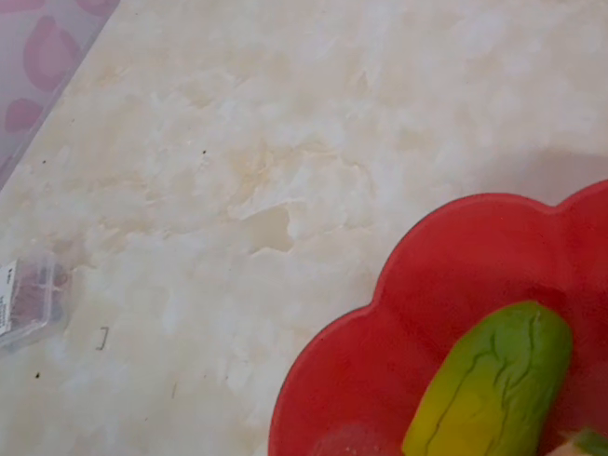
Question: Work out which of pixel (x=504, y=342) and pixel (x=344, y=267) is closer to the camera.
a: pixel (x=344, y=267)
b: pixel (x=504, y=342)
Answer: b

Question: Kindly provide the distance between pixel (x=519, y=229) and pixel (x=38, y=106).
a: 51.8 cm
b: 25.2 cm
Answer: a

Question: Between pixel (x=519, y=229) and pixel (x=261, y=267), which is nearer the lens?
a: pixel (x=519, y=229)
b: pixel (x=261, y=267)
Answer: a

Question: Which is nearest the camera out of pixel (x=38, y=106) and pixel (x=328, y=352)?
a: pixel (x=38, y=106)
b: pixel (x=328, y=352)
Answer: b

